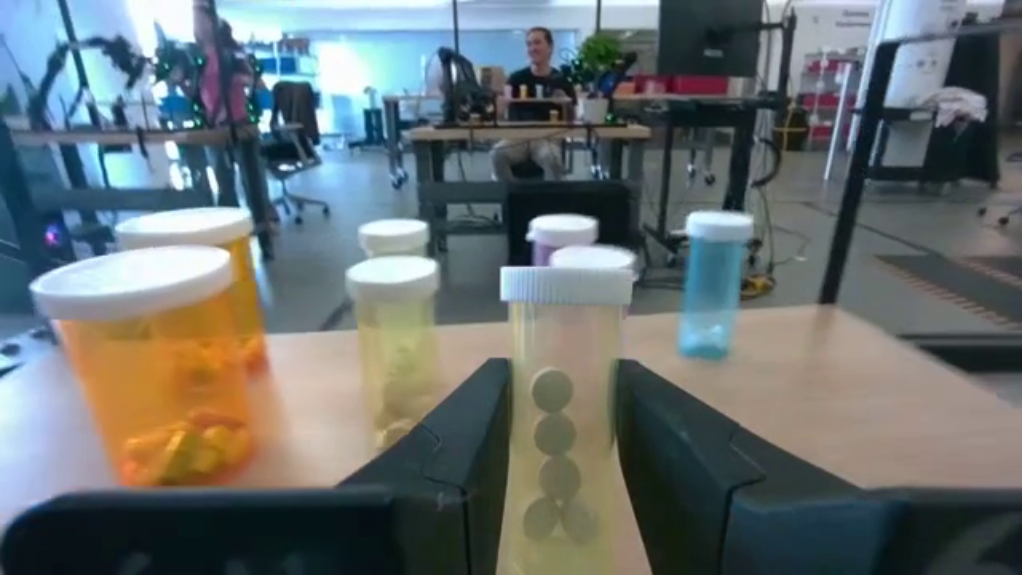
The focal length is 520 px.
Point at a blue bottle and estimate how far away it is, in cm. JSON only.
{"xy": [719, 230], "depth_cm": 21.5}
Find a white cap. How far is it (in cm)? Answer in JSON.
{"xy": [125, 285], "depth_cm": 13.1}
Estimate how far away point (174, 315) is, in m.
0.136
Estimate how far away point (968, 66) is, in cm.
336.3
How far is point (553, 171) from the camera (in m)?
3.136
